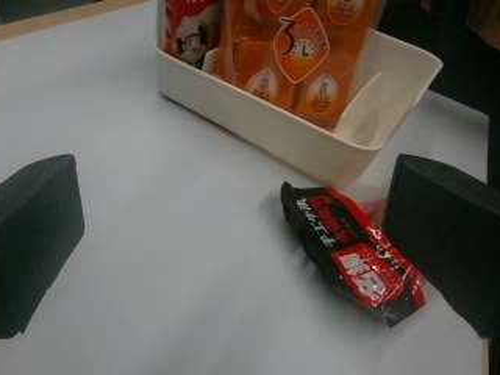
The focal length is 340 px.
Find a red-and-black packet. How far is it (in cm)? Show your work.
Position in the image: (350, 253)
Opposite edges: (284, 182), (409, 316)
Span in pixels = sqrt((409 - 284)**2 + (316 - 182)**2) = 183 px
Real span ~ 11.9 cm
Depth = focal length * real span / span in pixels = 340 * 11.9 / 183 = 22.1 cm
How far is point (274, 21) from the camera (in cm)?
27.6
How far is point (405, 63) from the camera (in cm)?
32.0
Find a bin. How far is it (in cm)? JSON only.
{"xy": [288, 130], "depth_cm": 27.3}
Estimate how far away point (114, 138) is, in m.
0.292
